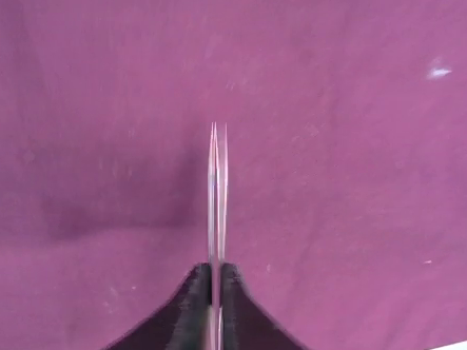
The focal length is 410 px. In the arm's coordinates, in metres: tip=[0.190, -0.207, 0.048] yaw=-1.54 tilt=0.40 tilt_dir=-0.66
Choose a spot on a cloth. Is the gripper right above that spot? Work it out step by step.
Cloth: at (386, 82)
Where the gripper would land: (199, 218)
Error right in the picture ≈ 0.080 m
Error up in the picture ≈ 0.054 m
Picture right, in the arm's axes = (cos(yaw), sin(yaw)) = (cos(-1.54), sin(-1.54)) = (0.031, -1.000)
Picture up, in the arm's axes = (-sin(yaw), cos(yaw)) = (1.000, 0.031)
Move = error right × picture right + error up × picture up = 0.080 × (0.031, -1.000) + 0.054 × (1.000, 0.031) = (0.056, -0.078) m
Goal = tip + move = (0.190, -0.207) + (0.056, -0.078) = (0.246, -0.285) m
Length of the move = √(0.056² + (-0.078)²) = 0.096 m
Lined up (within 0.02 m)? 0.096 ≥ 0.02, so no
